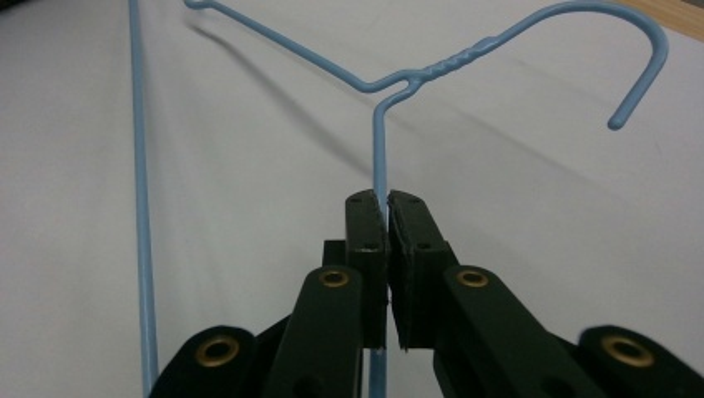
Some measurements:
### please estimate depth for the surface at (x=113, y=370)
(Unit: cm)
12.6 cm

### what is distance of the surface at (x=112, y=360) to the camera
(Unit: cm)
12.7 cm

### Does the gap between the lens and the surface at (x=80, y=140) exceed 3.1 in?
Yes

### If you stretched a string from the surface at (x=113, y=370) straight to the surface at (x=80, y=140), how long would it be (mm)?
113 mm

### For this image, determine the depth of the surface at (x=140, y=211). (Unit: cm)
15.7 cm

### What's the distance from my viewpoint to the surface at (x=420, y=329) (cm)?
7.0 cm

